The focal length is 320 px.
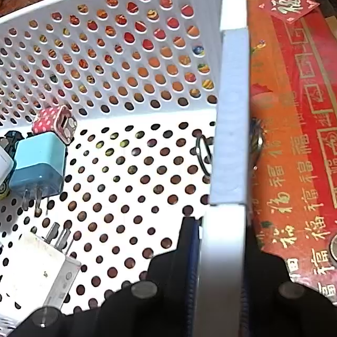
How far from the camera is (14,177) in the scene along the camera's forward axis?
253mm

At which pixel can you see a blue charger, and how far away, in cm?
(37,169), 24.8 cm

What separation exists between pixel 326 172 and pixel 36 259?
0.212 metres

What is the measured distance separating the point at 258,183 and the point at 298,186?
0.028 meters

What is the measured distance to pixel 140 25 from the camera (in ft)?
0.674

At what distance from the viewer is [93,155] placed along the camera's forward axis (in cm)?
26.6

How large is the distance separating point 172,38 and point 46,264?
0.573ft

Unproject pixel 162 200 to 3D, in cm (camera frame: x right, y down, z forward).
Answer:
(-0.5, 2.2, 22.7)

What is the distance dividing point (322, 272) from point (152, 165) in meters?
0.143

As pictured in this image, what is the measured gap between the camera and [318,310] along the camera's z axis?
0.067 m

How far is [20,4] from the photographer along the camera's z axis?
569mm

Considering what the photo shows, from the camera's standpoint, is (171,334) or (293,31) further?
(293,31)

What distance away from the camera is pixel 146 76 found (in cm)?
24.0

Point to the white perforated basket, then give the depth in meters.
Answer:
(114, 35), 0.215 meters

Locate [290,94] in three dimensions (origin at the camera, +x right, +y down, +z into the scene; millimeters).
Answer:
(100, -61, 248)

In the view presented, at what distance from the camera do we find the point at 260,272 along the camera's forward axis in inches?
3.38

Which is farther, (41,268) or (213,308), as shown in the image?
(41,268)

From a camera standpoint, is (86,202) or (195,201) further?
(86,202)

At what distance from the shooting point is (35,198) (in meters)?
0.258
